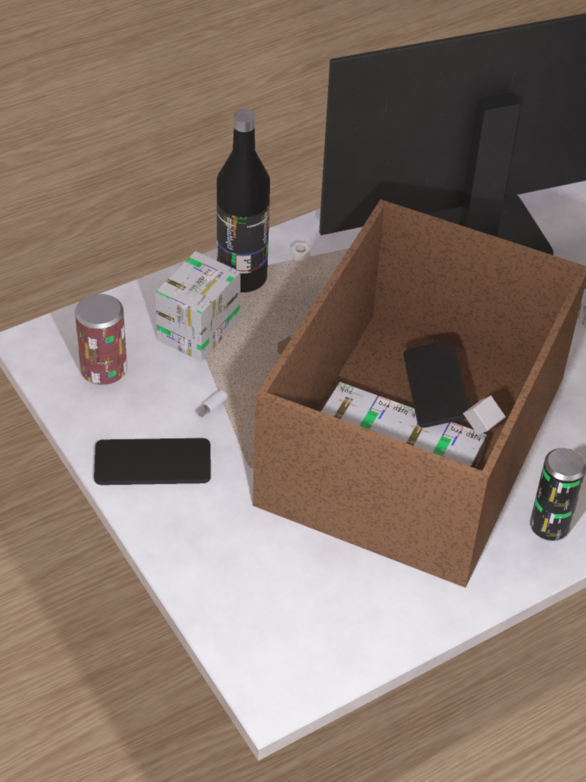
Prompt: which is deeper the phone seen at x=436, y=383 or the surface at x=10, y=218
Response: surface at x=10, y=218

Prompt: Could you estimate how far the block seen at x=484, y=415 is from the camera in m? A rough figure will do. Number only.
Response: 2.0

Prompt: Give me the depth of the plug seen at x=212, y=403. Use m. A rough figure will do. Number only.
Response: 2.2

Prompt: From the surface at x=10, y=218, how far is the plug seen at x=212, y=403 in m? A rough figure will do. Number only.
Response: 1.3

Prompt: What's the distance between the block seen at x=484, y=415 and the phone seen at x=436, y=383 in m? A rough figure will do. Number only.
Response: 0.1

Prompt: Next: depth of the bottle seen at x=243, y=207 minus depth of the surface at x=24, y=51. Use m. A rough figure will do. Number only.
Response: -1.5

